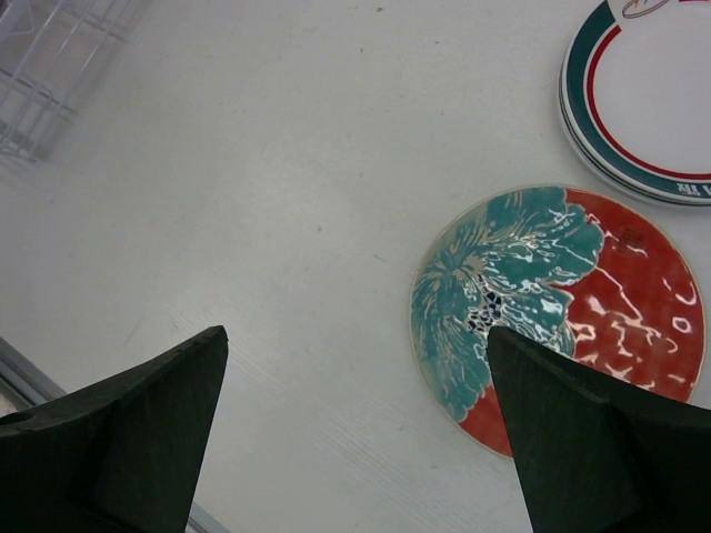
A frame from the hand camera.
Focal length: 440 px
Question: How far is the table at (378, 300) from me, looking through this camera? Roughly is fine. Don't use digits.
Answer: thirty-eight centimetres

Question: dist the green-rimmed plate at (656, 99) to the table at (378, 300)? Roughly is fine. Don't use digits.
Answer: twenty-eight centimetres

Question: Of the green-rimmed plate at (656, 99) and the spot at (110, 40), which one is farther from the camera?
Answer: the spot at (110, 40)

Question: I need to know which is nearer the camera, the spot at (250, 493) or the spot at (274, 60).
Answer: the spot at (250, 493)

Question: What's the z-distance of the spot at (489, 109) from the camera? Roughly is fine. Don't use digits.
Answer: thirty-nine centimetres

Question: Tell me how far into the scene the spot at (399, 79) sits, measured from the camera. Roughly is fine. Don't use digits.
Answer: forty-two centimetres

Question: How far does the camera sit from the spot at (114, 399)? Roughly is fine. Don't use digits.
Answer: nine centimetres

Question: Distance from the spot at (274, 60) to the spot at (250, 493)? Roughly is fine. Don't use digits.
Answer: forty-one centimetres

